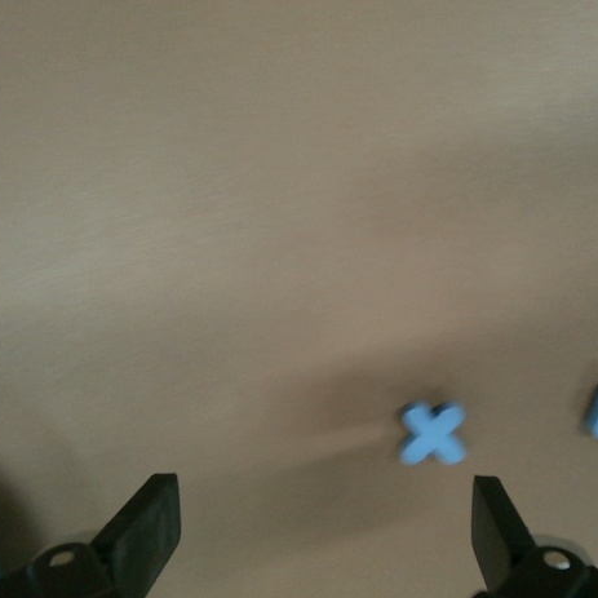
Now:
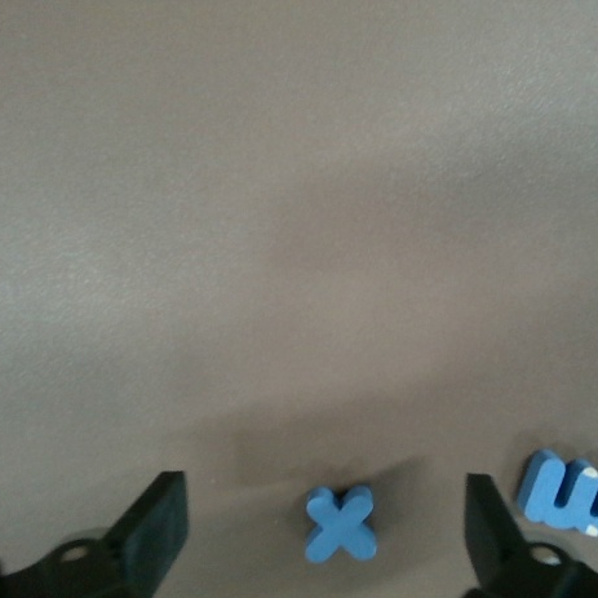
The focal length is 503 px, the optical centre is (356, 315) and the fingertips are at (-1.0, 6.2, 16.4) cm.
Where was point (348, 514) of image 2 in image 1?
[441, 423]
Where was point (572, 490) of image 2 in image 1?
out of view
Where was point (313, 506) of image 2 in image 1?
[409, 417]
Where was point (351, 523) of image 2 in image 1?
[444, 430]
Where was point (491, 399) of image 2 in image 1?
[568, 331]
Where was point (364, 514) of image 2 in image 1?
[457, 423]
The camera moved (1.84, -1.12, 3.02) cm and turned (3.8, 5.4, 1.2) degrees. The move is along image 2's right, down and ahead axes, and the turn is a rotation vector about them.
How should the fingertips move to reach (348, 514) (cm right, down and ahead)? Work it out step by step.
Match in image 1: (441, 423)
Lens distortion: small
Without the rotation = (441, 423) rotated by (-3.8, -5.4, -1.2) degrees = (396, 456)
Parallax in y = 456 - 514 = -58 px
Pixels from centre = 456 - 315 = 141 px
Depth = (focal length * move down - pixels from centre * move ahead) / parallax = (503 * (-1.12) - 141 * 3.02) / (-58) = (-563.36 - 425.82) / (-58) = -989.18 / (-58) = 17.1 cm
Right of the camera = (x - centre x) * depth / focal length = (348 - 356) * 17.1 / 503 = -0.3 cm
Down from the camera = (y - centre y) * depth / focal length = (514 - 315) * 17.1 / 503 = 6.8 cm
From the fingertips = (right, down, depth) - fingertips = (-0.3, 6.8, 17.1) - (-1.0, 6.2, 16.4) = (0.7, 0.6, 0.7) cm
Would the fingertips close on that exact spot? maybe
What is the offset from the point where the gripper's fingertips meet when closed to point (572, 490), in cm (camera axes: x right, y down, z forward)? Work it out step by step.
Match in image 1: out of view, so can't triangulate
Depth: about 17.4 cm
Right of the camera = (x - centre x) * depth / focal length = (572 - 356) * 17.4 / 503 = 7.5 cm
Down from the camera = (y - centre y) * depth / focal length = (490 - 315) * 17.4 / 503 = 6.1 cm
From the fingertips = (right, down, depth) - fingertips = (7.5, 6.1, 17.4) - (-1.0, 6.2, 16.4) = (8.5, -0.1, 1.0) cm
Would the fingertips close on that exact spot? no
